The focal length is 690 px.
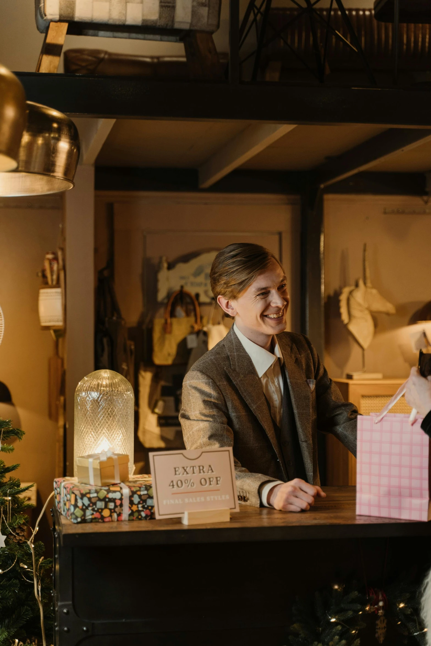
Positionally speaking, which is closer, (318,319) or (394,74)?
(394,74)

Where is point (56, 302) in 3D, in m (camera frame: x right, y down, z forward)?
(-1.09, -0.14, 4.72)

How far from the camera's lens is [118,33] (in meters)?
3.39

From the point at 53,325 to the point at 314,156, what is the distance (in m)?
2.19

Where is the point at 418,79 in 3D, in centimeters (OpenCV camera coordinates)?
(139, -167, 470)

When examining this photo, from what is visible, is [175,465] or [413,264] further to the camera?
[413,264]

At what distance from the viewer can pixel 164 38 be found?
3.39 metres

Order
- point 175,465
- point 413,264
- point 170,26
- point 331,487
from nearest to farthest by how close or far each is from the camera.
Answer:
point 175,465
point 331,487
point 170,26
point 413,264

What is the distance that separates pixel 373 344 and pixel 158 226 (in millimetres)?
1923

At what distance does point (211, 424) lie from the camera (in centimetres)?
202

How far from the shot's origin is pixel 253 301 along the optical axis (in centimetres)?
220

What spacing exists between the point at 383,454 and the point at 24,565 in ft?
5.95

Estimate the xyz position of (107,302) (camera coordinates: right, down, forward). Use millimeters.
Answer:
(-776, -145, 4941)

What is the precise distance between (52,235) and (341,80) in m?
2.34

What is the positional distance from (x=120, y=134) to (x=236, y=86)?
4.31ft

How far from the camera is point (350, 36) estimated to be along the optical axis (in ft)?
14.4

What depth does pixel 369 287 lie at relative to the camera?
17.5 ft

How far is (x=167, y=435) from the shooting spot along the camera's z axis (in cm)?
510

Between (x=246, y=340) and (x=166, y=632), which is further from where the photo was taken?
(x=246, y=340)

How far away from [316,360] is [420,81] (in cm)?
254

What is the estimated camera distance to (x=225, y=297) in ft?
7.50

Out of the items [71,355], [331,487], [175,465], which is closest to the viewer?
[175,465]

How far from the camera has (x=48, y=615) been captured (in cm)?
293
